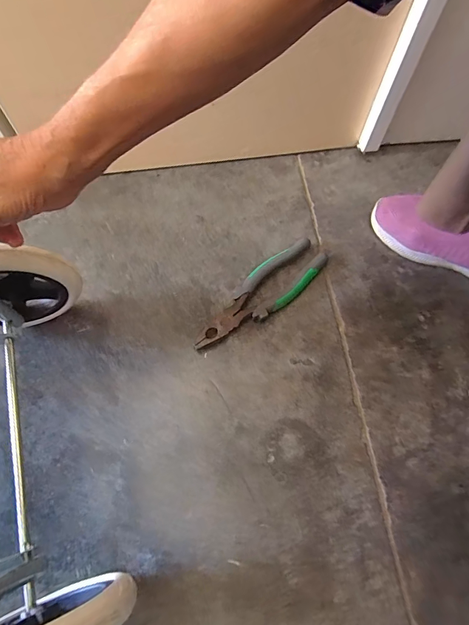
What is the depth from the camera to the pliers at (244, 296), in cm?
46.4
